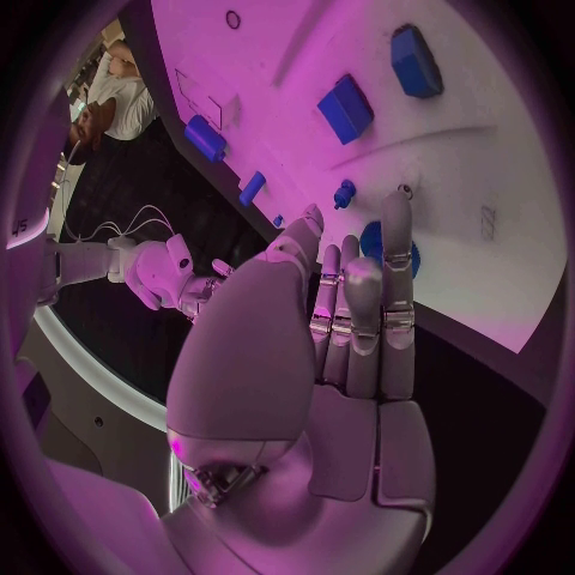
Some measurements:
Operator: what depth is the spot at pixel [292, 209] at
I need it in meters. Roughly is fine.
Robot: It's 0.22 meters away.
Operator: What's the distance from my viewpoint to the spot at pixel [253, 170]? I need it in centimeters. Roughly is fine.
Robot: It's 19 centimeters away.
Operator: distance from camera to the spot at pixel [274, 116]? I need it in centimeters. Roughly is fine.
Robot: 11 centimeters or so.
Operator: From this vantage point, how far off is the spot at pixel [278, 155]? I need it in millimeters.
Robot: About 148 millimeters.
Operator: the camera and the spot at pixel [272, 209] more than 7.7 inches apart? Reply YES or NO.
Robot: YES
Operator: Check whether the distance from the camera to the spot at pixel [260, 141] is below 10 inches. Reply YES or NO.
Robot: YES
